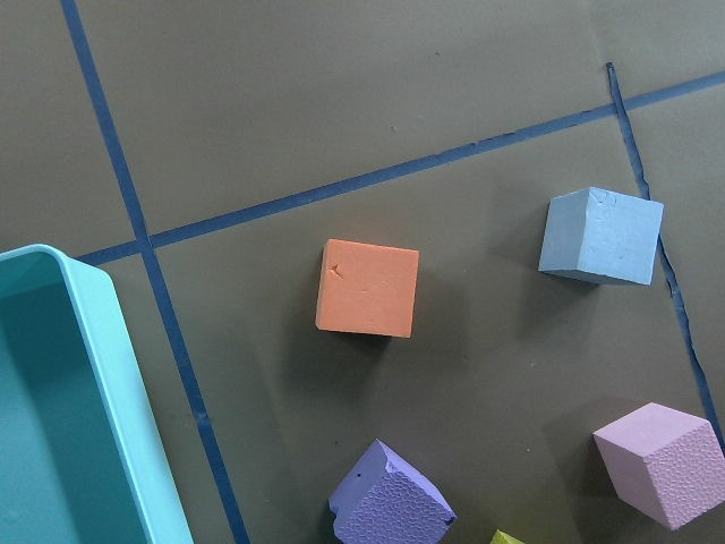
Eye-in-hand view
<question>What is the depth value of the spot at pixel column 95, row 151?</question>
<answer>From the lens, the spot at pixel column 95, row 151 is about 383 millimeters away.</answer>
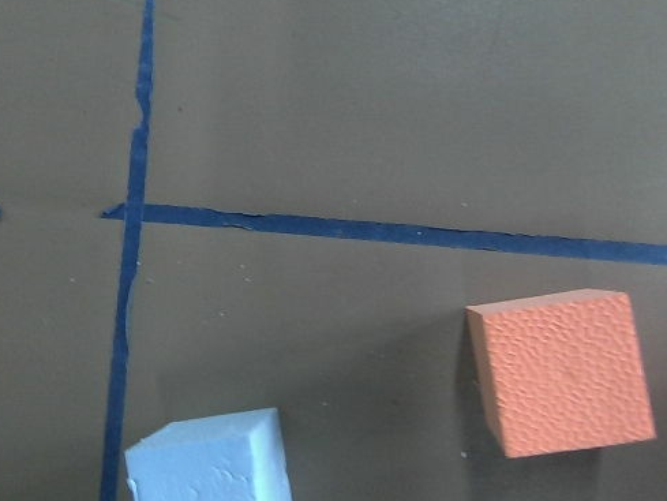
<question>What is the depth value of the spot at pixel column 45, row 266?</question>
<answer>From the lens, the spot at pixel column 45, row 266 is about 350 millimeters away.</answer>
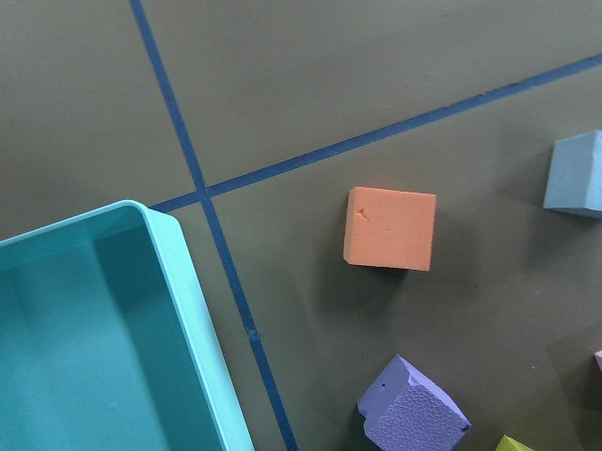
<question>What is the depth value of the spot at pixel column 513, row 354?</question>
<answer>From the lens, the spot at pixel column 513, row 354 is about 400 millimeters away.</answer>
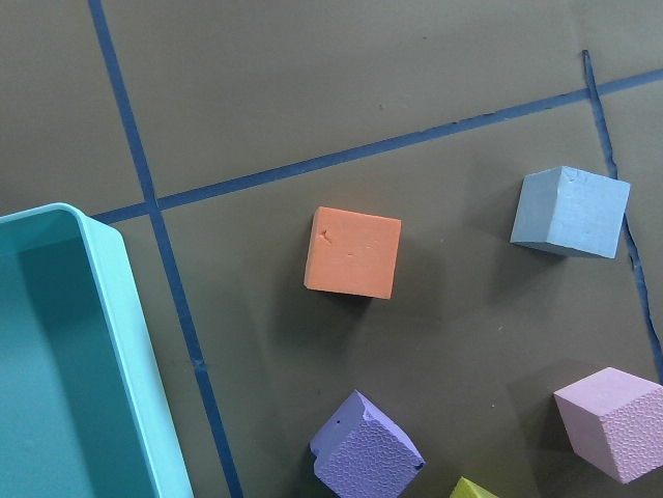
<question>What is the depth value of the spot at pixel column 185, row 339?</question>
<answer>From the lens, the spot at pixel column 185, row 339 is about 393 millimeters away.</answer>
